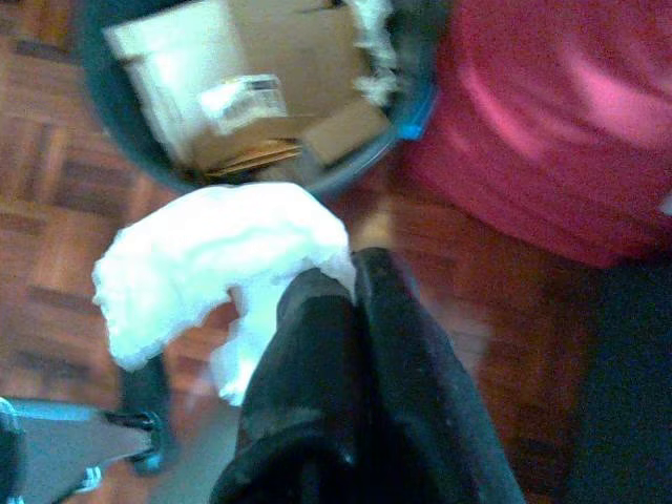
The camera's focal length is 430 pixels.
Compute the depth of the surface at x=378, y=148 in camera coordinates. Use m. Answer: 0.366
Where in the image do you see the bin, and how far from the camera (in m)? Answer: x=117, y=117, 0.366 m
